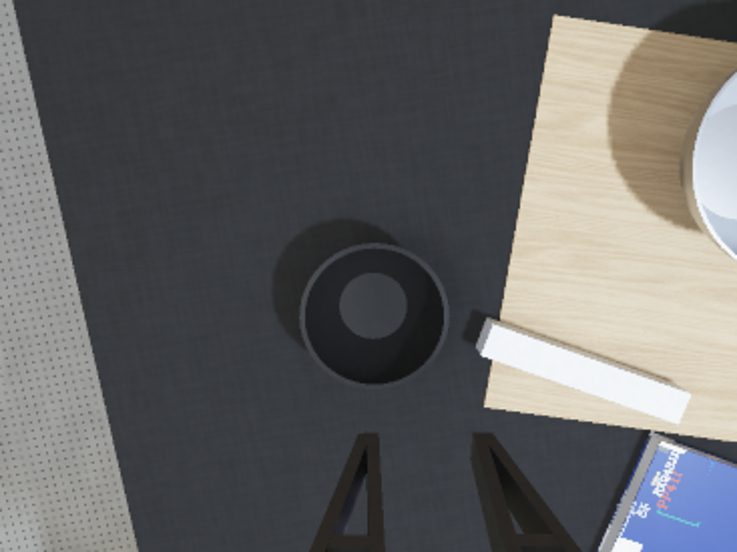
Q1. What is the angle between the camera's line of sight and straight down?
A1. 10°

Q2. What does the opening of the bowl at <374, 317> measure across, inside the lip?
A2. 9.8 centimeters

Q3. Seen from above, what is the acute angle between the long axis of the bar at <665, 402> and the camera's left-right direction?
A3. 20°

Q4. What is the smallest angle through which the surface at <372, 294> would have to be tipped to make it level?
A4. 0°

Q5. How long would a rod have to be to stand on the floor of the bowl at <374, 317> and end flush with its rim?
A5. 3.6 centimeters

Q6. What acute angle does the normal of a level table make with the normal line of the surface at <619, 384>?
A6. 1°

